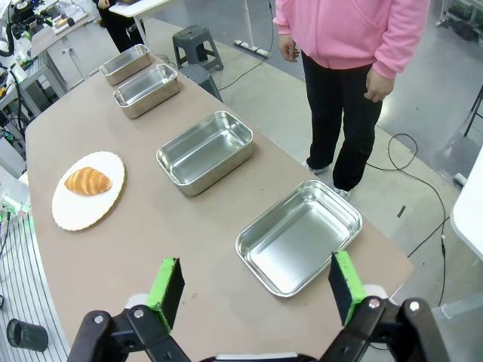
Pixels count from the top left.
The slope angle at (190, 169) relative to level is 0 deg.
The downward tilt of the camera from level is 55 deg.
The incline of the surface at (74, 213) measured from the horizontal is 7 deg.
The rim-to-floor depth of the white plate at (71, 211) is 0.01 m.
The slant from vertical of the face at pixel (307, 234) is 88 deg.
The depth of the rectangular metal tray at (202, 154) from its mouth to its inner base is 0.05 m.
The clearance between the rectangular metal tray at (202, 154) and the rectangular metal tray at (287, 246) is 0.13 m.
